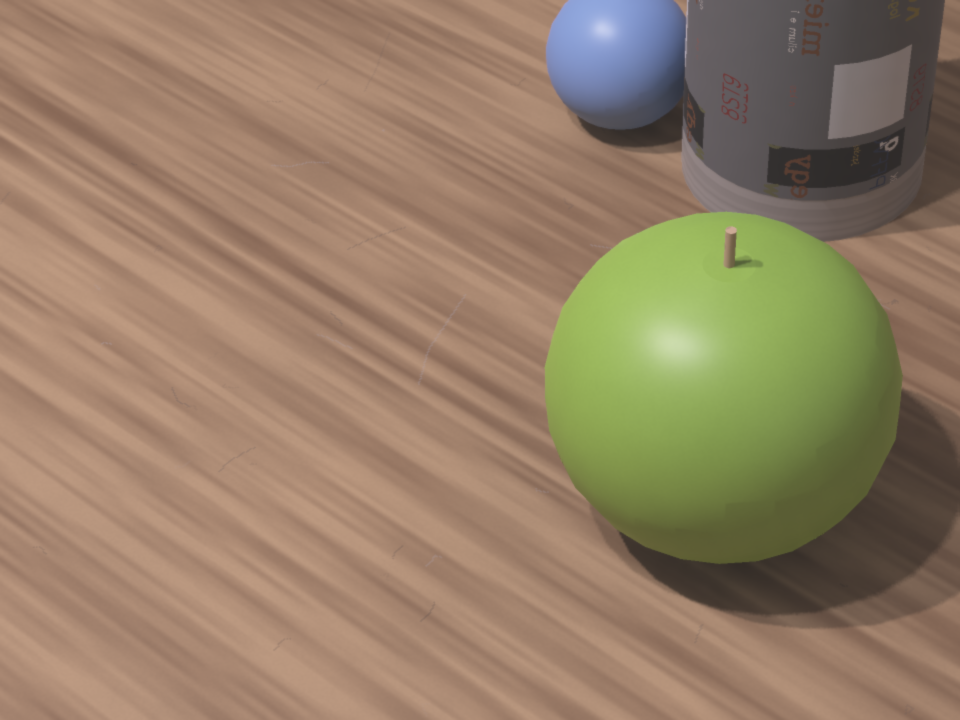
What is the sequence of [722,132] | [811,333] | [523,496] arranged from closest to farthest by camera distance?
1. [811,333]
2. [523,496]
3. [722,132]

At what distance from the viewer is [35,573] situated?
1.915 feet

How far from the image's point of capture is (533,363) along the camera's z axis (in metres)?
0.631

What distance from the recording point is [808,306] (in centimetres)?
53.6

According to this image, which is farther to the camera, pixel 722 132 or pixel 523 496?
pixel 722 132

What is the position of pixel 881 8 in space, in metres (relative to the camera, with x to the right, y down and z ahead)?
(0.102, -0.089, 0.611)

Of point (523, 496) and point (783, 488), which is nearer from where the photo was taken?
point (783, 488)

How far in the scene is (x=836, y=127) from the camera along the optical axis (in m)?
0.635

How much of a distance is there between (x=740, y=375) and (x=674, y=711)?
80 millimetres

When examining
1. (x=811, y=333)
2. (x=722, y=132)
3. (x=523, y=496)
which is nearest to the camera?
(x=811, y=333)

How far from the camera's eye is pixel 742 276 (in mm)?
539

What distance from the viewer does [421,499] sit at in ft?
1.961

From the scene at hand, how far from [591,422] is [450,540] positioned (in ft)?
0.205

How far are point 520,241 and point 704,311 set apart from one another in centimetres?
14.0

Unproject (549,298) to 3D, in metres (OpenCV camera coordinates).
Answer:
(0.019, -0.017, 0.649)

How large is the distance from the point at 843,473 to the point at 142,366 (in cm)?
19.6

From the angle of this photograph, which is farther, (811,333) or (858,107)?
(858,107)

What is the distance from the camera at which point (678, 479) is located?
0.534m

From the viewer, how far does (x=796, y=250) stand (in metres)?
0.548

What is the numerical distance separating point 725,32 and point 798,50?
0.069ft

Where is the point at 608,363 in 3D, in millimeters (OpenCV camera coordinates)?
(29, 1, 539)

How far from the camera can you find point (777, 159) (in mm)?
645

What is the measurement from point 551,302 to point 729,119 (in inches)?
2.68
